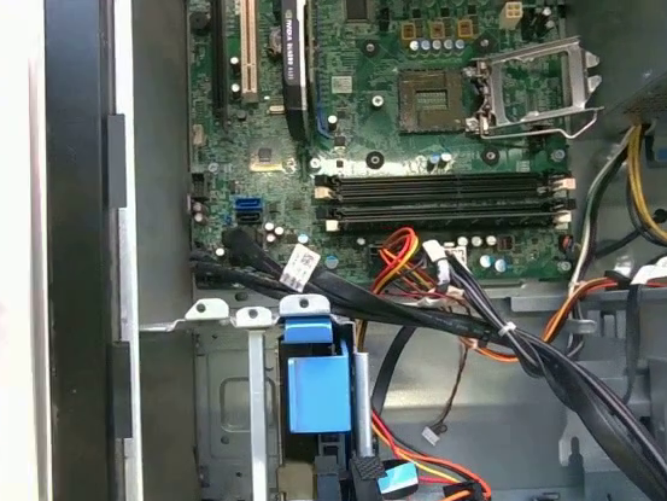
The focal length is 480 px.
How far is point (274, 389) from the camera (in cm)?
17.4
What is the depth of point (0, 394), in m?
0.328
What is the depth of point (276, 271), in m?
0.243
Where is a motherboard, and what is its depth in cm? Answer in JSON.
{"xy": [339, 133], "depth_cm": 31.1}
